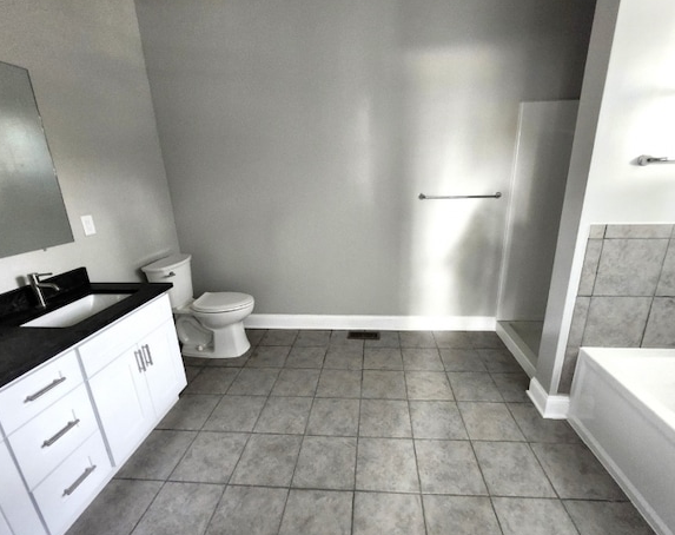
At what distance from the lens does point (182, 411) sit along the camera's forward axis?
1881 millimetres

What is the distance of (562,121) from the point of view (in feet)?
7.30

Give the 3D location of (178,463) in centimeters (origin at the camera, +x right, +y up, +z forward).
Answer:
(-79, -97, 154)

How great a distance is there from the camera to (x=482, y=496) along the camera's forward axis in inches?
53.9

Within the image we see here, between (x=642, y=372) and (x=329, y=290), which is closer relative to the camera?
(x=642, y=372)

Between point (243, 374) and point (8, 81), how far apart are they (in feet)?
6.51

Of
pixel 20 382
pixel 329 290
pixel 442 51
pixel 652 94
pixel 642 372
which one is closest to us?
pixel 20 382

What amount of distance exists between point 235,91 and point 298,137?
1.86 ft

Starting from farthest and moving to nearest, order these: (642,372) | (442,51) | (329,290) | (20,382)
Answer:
1. (329,290)
2. (442,51)
3. (642,372)
4. (20,382)

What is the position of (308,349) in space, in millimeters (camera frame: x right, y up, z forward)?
(-240, -648, 2503)

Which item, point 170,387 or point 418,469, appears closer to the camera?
point 418,469

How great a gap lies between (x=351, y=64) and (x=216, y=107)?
104 centimetres

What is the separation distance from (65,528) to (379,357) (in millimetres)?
1836

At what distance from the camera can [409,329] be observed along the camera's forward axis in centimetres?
273

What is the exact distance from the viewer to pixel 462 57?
2.14 meters

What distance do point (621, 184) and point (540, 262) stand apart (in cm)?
119

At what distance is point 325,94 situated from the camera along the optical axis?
2.26m

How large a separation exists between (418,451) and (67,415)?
5.02ft

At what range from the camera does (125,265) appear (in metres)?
2.07

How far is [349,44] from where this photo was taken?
2168 mm

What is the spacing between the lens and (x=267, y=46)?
7.23 feet

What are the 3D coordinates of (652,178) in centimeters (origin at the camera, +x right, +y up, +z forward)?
(136, 39, 142)

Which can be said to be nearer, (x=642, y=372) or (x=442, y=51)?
(x=642, y=372)
